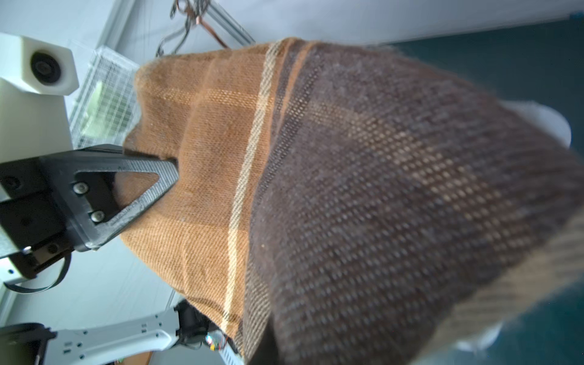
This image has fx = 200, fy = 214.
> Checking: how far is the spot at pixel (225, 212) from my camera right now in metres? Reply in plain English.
I'd say 0.135 m.
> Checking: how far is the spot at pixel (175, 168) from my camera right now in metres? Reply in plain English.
I'd say 0.148 m.
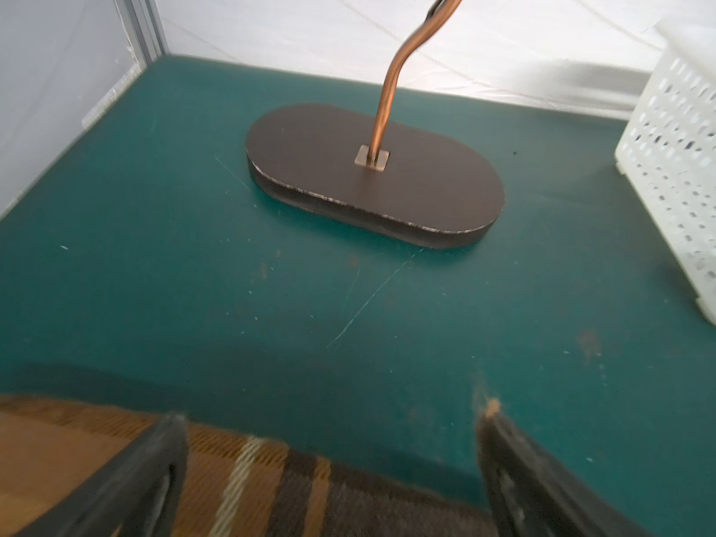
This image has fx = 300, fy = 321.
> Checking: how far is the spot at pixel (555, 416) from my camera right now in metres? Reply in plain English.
I'd say 0.177 m.
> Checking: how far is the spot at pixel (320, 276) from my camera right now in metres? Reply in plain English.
I'd say 0.203 m.
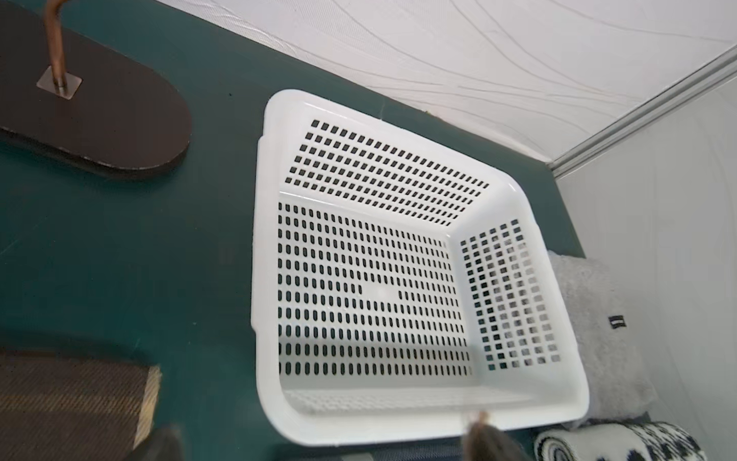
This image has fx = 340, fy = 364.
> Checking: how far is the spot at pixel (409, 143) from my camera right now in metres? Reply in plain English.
I'd say 0.368 m.
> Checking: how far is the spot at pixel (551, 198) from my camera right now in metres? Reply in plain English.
I'd say 0.759 m.
